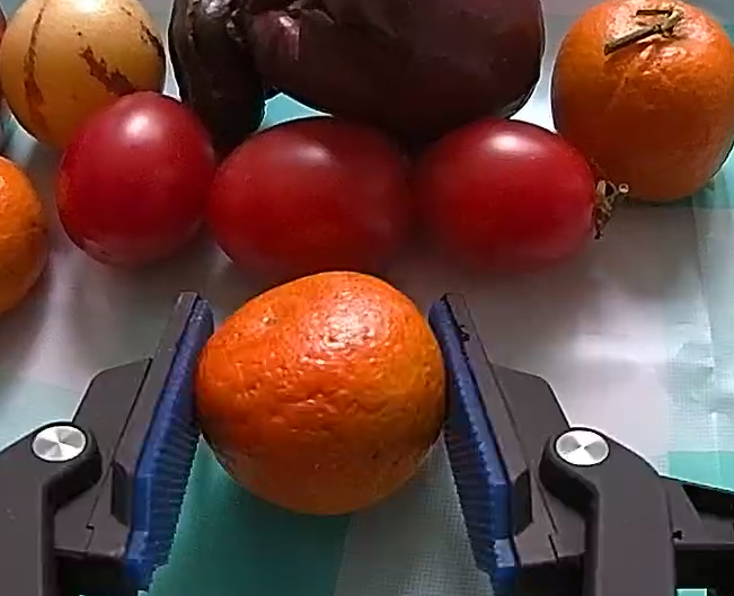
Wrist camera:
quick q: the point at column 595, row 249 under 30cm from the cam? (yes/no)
Yes.

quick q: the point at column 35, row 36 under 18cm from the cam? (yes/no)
Yes.

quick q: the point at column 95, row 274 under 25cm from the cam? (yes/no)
Yes.

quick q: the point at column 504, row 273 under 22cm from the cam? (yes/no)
Yes.

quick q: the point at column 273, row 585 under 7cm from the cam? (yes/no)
No.

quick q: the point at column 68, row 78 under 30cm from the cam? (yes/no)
Yes.

